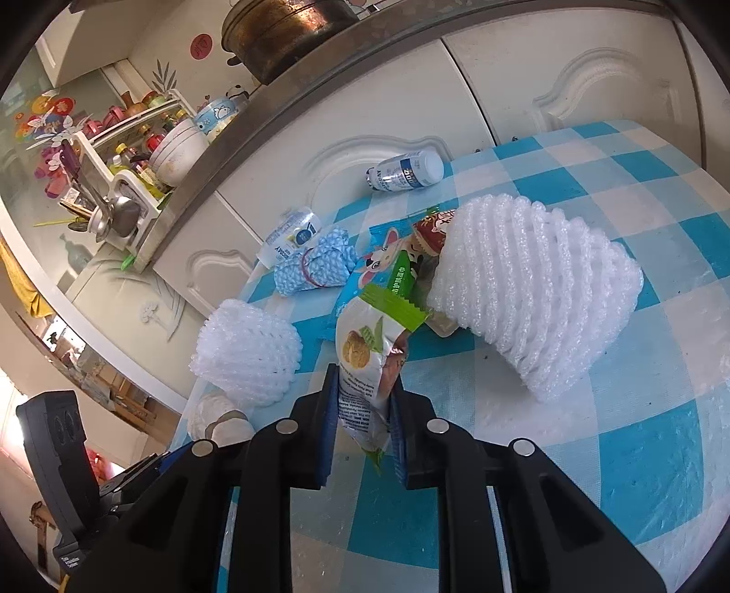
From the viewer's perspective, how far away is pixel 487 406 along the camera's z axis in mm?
117

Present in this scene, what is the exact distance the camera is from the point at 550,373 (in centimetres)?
8.1

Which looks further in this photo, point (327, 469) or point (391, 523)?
point (391, 523)

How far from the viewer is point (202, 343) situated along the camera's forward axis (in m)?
0.190

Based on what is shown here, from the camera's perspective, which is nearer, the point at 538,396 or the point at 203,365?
the point at 538,396

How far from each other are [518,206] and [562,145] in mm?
235

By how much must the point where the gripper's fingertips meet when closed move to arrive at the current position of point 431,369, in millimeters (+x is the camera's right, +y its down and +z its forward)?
(34, 0, 18)

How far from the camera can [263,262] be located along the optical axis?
352 millimetres

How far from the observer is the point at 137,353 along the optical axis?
0.591 metres

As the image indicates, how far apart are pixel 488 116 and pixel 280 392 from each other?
36.6 centimetres

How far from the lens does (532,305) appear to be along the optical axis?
81 millimetres

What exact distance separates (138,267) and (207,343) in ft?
2.155

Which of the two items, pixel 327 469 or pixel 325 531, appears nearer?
pixel 327 469

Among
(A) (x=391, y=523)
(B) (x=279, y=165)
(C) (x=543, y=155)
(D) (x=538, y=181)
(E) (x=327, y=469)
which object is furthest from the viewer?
(B) (x=279, y=165)

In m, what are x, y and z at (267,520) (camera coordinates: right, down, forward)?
(-0.021, 0.046, 0.043)

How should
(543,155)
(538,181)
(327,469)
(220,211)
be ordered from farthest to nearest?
(220,211) → (543,155) → (538,181) → (327,469)

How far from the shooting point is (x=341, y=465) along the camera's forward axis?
13.5 cm

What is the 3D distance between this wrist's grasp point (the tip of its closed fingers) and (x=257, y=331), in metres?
0.098

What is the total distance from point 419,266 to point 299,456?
0.142 m

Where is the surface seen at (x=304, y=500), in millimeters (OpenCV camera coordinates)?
(-36, 113, 128)

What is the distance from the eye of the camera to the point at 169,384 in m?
0.656

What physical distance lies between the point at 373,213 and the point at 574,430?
0.296m

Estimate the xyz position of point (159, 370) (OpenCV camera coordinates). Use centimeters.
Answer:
(-60.7, 20.0, 64.0)

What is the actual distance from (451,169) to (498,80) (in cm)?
13.5

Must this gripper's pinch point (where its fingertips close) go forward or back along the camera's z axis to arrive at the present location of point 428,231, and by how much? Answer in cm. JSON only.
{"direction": "forward", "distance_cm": 4.4}

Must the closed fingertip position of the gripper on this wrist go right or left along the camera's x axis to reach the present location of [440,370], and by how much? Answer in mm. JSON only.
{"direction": "right", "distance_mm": 39}

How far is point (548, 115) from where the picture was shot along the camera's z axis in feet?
0.767
